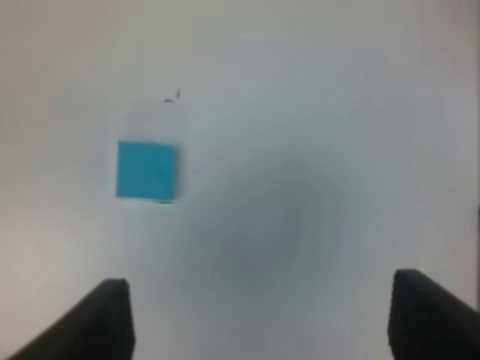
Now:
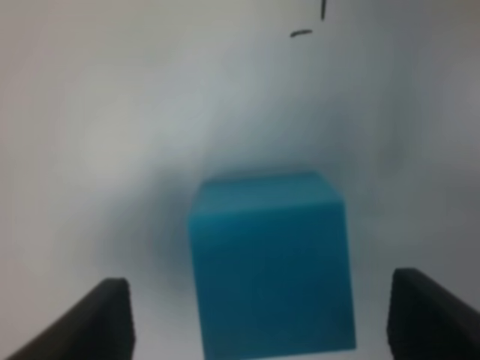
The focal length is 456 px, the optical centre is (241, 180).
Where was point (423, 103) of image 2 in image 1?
[212, 141]
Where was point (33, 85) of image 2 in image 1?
[50, 103]
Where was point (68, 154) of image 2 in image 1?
[58, 134]
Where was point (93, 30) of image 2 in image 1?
[82, 87]
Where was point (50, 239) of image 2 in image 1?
[39, 170]
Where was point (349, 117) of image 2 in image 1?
[183, 141]
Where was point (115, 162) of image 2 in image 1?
[79, 141]
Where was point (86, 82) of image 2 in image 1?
[74, 106]
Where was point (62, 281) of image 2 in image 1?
[40, 191]
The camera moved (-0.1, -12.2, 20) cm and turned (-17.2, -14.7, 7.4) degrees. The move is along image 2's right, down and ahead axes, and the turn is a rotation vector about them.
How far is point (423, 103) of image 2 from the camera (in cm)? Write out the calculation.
In image 1: (212, 141)
Lens distortion: small
Without the rotation = (212, 141) rotated by (17.2, 14.7, -7.4) degrees = (318, -11)
Parallax in y = -11 − 103 = -114 px
Pixels from centre = -11 − 180 = -191 px
Depth = (focal length × move down − pixels from centre × move ahead) ÷ parallax = (456 × (-12.2) − (-191) × 20) ÷ (-114) = (-5563.2 − (-3820)) ÷ (-114) = -1743.2 ÷ (-114) = 15.3 cm
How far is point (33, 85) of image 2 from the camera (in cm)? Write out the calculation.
In image 1: (50, 103)
Lens distortion: small
Without the rotation = (50, 103) rotated by (17.2, 14.7, -7.4) degrees = (149, -19)
Parallax in x = 149 − 33 = 116 px
Pixels from centre = 149 − 241 = -92 px
Depth = (focal length × move right − pixels from centre × move ahead) ÷ parallax = (456 × (-0.1) − (-92) × 20) ÷ 116 = (-45.6 − (-1840)) ÷ 116 = 1794.4 ÷ 116 = 15.5 cm
